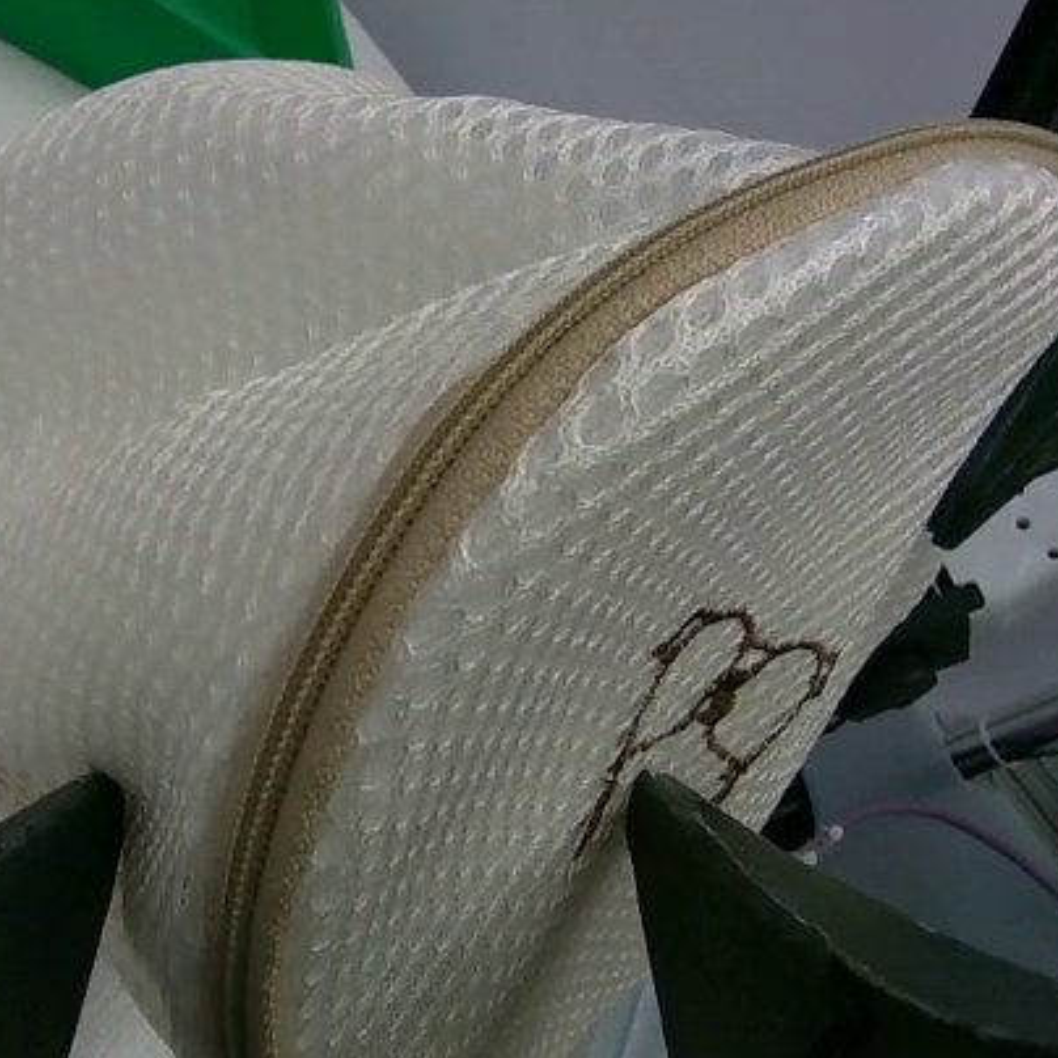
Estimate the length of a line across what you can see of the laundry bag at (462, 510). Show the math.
True size ~ 16.5 cm
Edge pixels: (0, 146), (794, 772)
Apparent size = sqrt((794 - 0)**2 + (772 - 146)**2) = 1011 px
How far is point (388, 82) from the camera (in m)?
0.696
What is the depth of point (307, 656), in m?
0.098
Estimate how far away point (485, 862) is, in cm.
12.3
